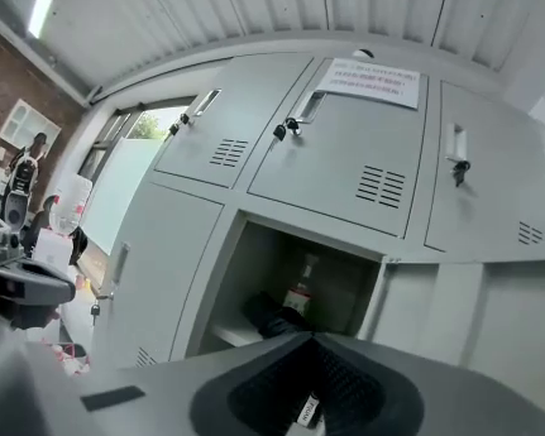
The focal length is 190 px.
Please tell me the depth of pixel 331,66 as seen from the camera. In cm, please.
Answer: Roughly 38.6 centimetres.
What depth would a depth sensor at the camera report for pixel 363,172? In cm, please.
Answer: Roughly 27.4 centimetres.
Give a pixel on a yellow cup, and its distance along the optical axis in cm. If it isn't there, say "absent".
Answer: absent
